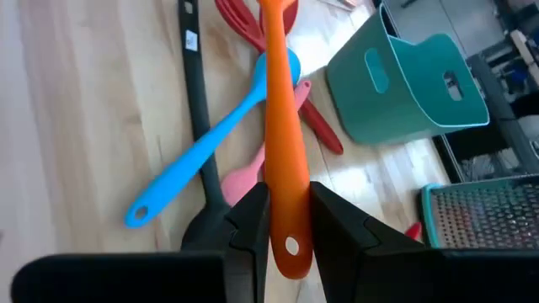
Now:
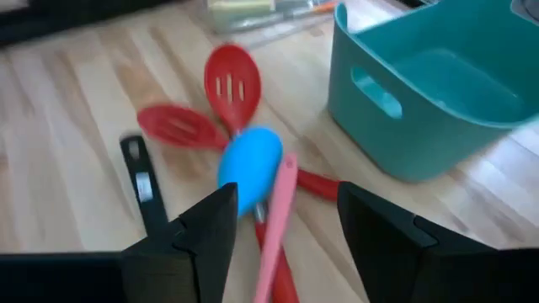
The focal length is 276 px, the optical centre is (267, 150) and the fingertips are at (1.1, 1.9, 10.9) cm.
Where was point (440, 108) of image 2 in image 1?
[413, 98]
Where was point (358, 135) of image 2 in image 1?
[340, 97]
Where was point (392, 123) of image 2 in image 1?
[373, 95]
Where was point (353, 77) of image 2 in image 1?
[366, 55]
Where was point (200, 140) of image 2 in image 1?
[247, 33]
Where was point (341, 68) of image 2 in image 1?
[358, 45]
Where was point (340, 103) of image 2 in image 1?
[341, 69]
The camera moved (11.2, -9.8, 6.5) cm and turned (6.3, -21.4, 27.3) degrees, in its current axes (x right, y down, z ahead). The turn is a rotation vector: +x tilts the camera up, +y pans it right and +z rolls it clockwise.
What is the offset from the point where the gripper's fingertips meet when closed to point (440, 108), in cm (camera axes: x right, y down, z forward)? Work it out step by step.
Match in image 1: (413, 98)
Lens distortion: small
Corrected for the turn = (413, 98) rotated by (-6.3, 21.4, -27.3) degrees = (522, 11)
Parallax in y = 11 − 108 = -97 px
Pixels from centre = 11 − 150 = -139 px
Depth = (focal length × move down − pixels from centre × move ahead) / parallax = (276 × (-9.8) − (-139) × 6.5) / (-97) = (-2704.8 − (-903.5)) / (-97) = -1801.3 / (-97) = 18.6 cm
Right of the camera ≈ 11.8 cm
Down from the camera ≈ -2.9 cm
Offset = (right, down, depth) − fingertips = (11.8, -2.9, 18.6) − (1.1, 1.9, 10.9) = (10.7, -4.8, 7.7) cm
Between the fingers? no
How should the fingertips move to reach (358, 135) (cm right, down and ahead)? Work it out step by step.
Match in image 1: (340, 97)
Lens distortion: small
Corrected for the turn = (340, 97) rotated by (-6.3, 21.4, -27.3) degrees = (428, 63)
Parallax in y = 63 − 135 = -72 px
Pixels from centre = 63 − 150 = -87 px
Depth = (focal length × move down − pixels from centre × move ahead) / parallax = (276 × (-9.8) − (-87) × 6.5) / (-72) = (-2704.8 − (-565.5)) / (-72) = -2139.3 / (-72) = 29.7 cm
Right of the camera = (x − centre x) × depth / focal length = (358 − 267) × 29.7 / 276 = 9.8 cm
Down from the camera = (y − centre y) × depth / focal length = (135 − 150) × 29.7 / 276 = -1.6 cm
Offset = (right, down, depth) − fingertips = (9.8, -1.6, 29.7) − (1.1, 1.9, 10.9) = (8.7, -3.5, 18.8) cm
Between the fingers? no
